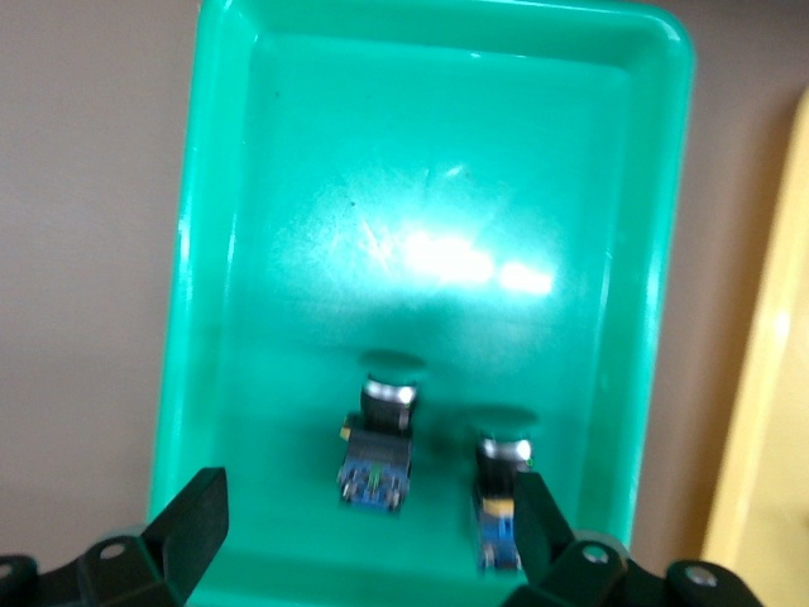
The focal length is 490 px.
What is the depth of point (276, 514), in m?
0.282
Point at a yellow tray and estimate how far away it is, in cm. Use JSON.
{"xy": [760, 517], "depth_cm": 27.2}
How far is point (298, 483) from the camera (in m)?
0.281
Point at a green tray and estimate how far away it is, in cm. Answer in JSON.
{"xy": [431, 183], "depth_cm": 27.2}
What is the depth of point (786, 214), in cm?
24.5
